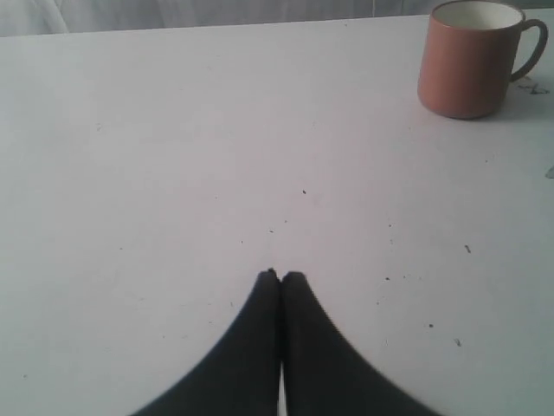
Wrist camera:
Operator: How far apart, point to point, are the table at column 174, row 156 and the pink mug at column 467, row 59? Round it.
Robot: approximately 28 cm
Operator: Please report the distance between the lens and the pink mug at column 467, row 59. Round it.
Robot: approximately 38 cm
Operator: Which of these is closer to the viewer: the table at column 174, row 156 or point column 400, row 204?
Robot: point column 400, row 204
